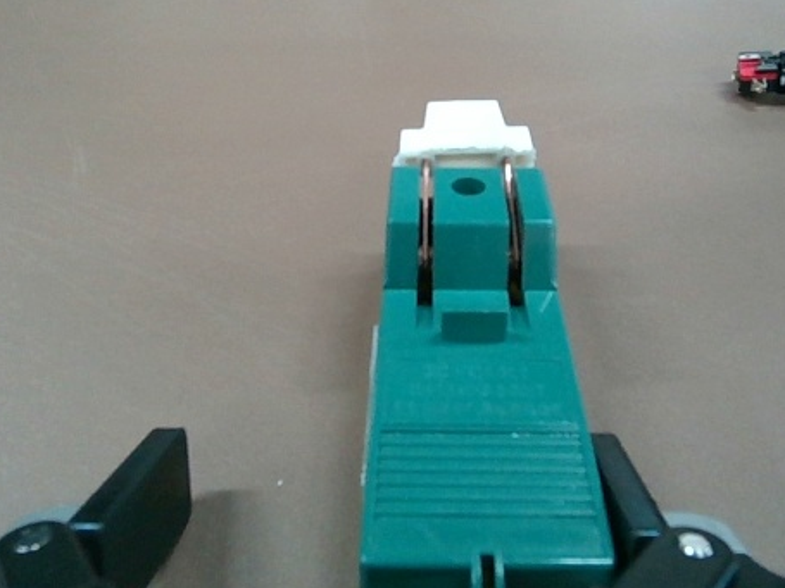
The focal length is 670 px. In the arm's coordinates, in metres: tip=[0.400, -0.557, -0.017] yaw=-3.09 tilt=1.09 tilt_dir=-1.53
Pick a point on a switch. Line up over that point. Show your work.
Switch: at (471, 437)
Going straight down, the gripper lands at: (384, 470)
Gap right in the image ≈ 0.019 m
Gap up in the image ≈ -0.020 m (as if seen from straight overhead; perspective puts the point's pixel above the landing spot)
Image right, in the arm's axes = (cos(yaw), sin(yaw)) = (cos(-3.09), sin(-3.09)) = (-0.999, -0.052)
Image up, in the arm's axes = (-sin(yaw), cos(yaw)) = (0.052, -0.999)
Move = gap right * image right + gap up * image up = 0.019 * (-0.999, -0.052) + (-0.020) * (0.052, -0.999) = (-0.020, 0.019) m
Goal = tip + move = (0.400, -0.557) + (-0.020, 0.019) = (0.380, -0.538) m
Length of the move = sqrt((-0.020)^2 + 0.019^2) = 0.028 m
Already lined up (within 0.02 m)? 0.028 >= 0.02, so no
